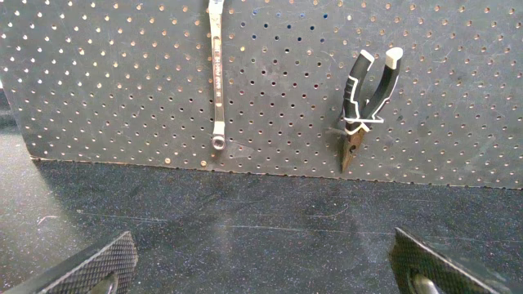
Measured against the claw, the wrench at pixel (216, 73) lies left.
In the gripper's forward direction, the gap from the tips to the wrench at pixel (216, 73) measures 240 mm.
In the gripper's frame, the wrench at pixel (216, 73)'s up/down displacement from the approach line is 13 mm up.
